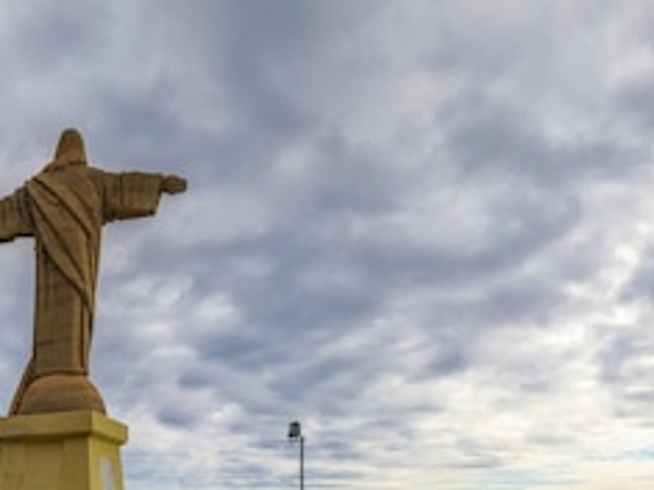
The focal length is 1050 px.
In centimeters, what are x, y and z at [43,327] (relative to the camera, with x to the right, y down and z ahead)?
(-499, 145, 1797)

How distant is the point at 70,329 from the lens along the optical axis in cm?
1770

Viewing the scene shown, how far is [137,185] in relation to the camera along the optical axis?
18.3m

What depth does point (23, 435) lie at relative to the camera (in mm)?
17168

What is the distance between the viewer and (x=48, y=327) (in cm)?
1788

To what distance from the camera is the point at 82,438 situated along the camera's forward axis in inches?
664

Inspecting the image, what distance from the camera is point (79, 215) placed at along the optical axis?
59.3 ft

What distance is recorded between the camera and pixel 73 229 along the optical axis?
17985 millimetres

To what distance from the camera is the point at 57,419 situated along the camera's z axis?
1686 cm

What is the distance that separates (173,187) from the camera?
724 inches
